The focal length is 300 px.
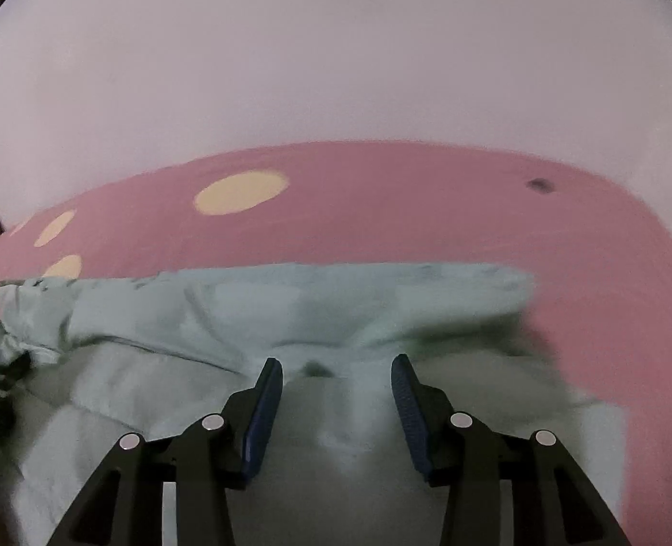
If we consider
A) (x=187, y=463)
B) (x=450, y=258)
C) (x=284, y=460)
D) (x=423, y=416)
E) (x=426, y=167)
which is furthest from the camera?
(x=426, y=167)

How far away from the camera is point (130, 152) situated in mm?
426

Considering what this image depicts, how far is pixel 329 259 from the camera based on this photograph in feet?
0.750

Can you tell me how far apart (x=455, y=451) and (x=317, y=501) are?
5.9 cm

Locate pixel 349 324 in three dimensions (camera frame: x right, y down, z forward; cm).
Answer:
(0.7, 2.6, 14.9)

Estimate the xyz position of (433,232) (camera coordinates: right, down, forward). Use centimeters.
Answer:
(8.6, -3.7, 24.9)

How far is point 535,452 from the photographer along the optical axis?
57mm

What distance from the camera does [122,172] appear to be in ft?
1.478

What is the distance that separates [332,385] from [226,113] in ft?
1.466

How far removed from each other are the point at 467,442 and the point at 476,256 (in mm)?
189

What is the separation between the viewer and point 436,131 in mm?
411

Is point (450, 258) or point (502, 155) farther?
point (502, 155)

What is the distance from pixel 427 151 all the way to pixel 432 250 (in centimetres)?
23.4

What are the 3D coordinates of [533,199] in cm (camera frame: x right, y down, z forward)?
(24.4, -9.7, 29.8)

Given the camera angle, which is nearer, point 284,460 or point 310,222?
point 284,460

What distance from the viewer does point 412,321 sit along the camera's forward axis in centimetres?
14.4

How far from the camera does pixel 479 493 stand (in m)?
0.047

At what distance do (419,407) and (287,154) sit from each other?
39.2cm

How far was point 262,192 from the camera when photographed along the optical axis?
314 millimetres

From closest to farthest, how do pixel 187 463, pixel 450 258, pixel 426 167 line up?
pixel 187 463
pixel 450 258
pixel 426 167

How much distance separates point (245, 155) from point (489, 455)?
45.8 cm

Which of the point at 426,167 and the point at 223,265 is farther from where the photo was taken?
the point at 426,167

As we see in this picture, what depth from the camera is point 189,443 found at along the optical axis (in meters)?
0.064
